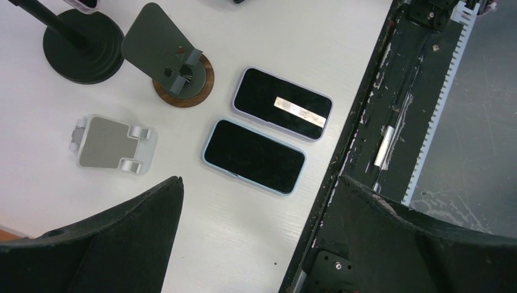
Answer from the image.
- How far to go forward till I'm level with the black stand at [83, 36]?
- Around 0.282 meters forward.
- Find: distance between gripper tips and the phone at [242, 152].
- It's 0.251 meters.
- Is the fingertip distance to the small silver folding stand at [112, 144] shorter than 0.6 meters? Answer yes or no.
- Yes.
- How far apart sideways are the gripper tips and the black stand at [83, 36], and in what direction?
- Approximately 0.254 meters left.
